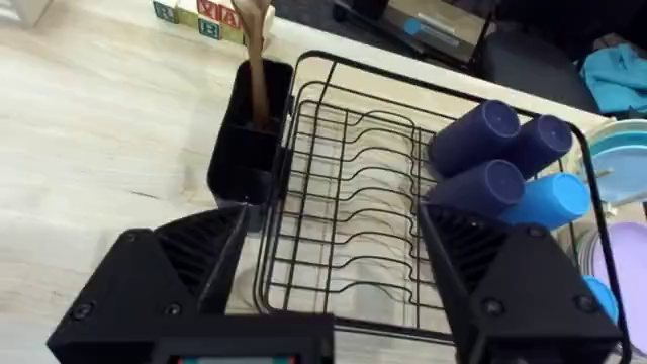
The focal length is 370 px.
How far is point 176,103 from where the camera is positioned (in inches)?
18.31

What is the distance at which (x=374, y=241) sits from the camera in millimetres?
463

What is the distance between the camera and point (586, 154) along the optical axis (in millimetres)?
490

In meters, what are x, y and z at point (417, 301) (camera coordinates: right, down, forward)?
(0.106, 0.150, 0.441)

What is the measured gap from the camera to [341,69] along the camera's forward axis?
0.559 m

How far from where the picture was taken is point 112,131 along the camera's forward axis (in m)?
0.430

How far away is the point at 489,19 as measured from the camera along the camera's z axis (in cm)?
132.8

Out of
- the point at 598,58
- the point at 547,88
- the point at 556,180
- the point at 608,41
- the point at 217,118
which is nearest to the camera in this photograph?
the point at 556,180

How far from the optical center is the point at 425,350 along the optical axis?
424mm

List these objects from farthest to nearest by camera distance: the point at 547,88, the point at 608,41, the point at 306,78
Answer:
1. the point at 608,41
2. the point at 547,88
3. the point at 306,78

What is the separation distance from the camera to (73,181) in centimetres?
39.8

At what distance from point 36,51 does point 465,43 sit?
175.8 cm

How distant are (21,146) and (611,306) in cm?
63.1

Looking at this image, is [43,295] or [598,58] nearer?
[43,295]

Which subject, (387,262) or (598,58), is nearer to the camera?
(387,262)

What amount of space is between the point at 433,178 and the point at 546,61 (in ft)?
3.779

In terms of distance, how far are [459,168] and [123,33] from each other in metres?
0.473

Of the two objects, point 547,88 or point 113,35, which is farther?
point 547,88

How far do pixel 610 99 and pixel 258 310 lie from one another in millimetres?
1771

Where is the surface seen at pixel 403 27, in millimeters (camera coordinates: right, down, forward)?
(370, -729, 1810)

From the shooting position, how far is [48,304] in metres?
0.350

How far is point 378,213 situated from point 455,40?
1587 mm

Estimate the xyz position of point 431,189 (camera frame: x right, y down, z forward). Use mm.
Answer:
(136, 17, 490)
